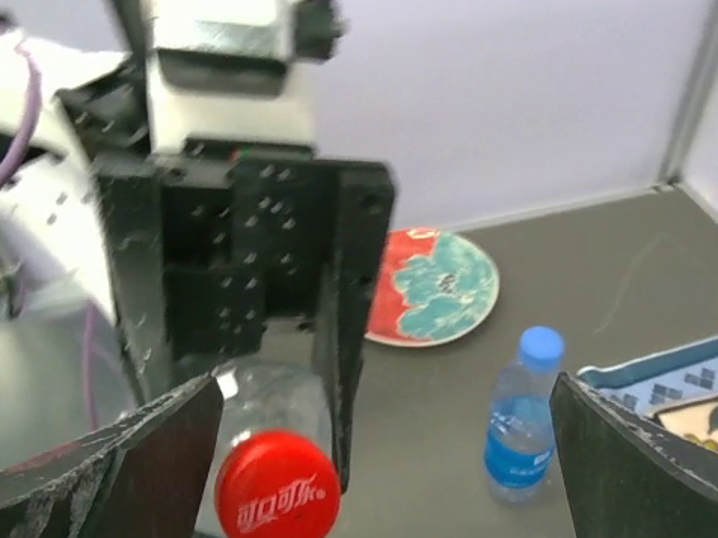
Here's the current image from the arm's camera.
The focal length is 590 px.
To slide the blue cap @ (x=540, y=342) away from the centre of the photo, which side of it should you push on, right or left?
left

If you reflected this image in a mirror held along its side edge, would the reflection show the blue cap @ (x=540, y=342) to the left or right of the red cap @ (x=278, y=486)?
left

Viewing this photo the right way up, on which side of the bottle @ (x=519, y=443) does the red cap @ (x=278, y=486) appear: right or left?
left

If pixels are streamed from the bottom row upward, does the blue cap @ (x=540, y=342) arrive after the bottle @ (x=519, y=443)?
yes

